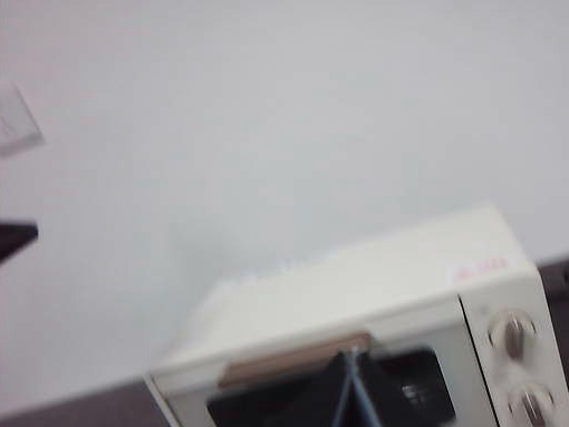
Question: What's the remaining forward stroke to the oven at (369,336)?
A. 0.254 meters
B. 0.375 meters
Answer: A. 0.254 meters

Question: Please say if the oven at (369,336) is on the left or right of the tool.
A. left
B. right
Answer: B. right

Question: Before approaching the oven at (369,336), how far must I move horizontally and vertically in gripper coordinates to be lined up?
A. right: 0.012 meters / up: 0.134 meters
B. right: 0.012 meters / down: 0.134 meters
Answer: B. right: 0.012 meters / down: 0.134 meters

